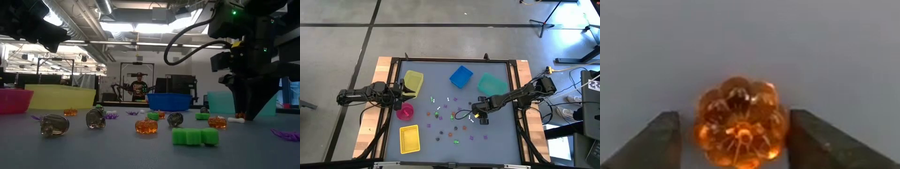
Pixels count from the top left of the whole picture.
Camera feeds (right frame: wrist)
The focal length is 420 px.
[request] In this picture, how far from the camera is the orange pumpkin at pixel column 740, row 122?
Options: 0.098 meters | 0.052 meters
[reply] 0.098 meters
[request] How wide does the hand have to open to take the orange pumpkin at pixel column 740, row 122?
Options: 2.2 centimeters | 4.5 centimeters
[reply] 2.2 centimeters
